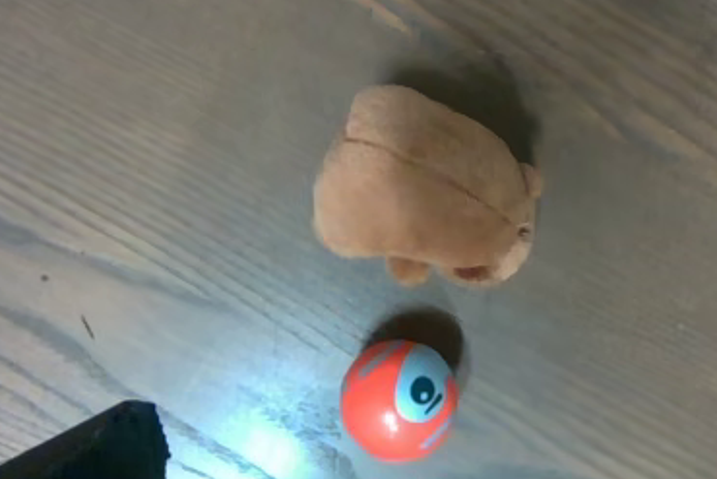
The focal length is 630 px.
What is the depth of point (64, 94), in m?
0.343
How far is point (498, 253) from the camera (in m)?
0.285
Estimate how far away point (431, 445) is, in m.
0.300
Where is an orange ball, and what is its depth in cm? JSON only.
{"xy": [398, 390], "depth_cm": 29.2}
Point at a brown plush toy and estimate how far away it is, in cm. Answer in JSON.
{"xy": [429, 192], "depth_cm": 26.3}
